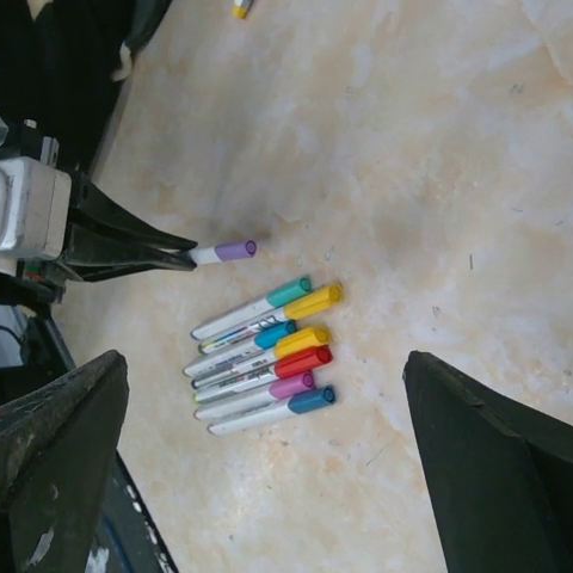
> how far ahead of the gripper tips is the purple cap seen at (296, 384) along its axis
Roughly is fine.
8 cm.
